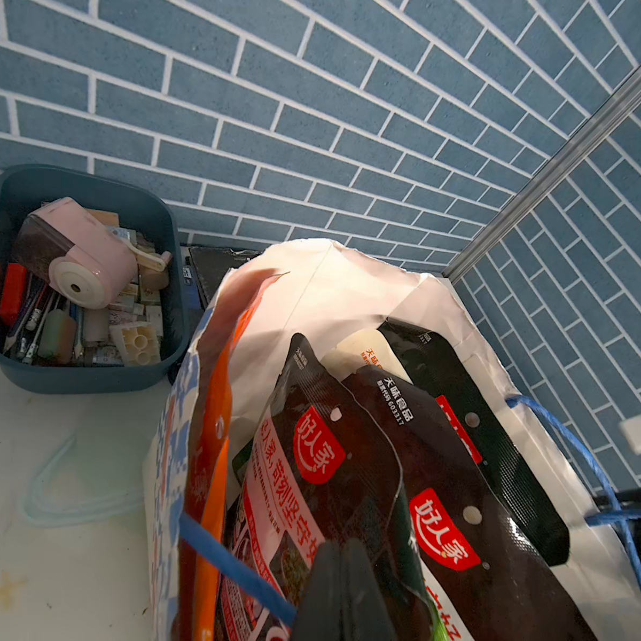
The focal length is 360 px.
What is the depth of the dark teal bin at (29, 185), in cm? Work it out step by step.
Physical size ≈ 23.8 cm
Edges: (70, 393), (106, 178)
Apparent size = √((106 - 70)² + (393 - 178)²) = 218 px
Depth = focal length · physical size / apparent size = 360 · 23.8 / 218 = 39.3 cm
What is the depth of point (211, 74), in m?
0.38
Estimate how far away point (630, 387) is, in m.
0.65
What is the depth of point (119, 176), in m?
0.42
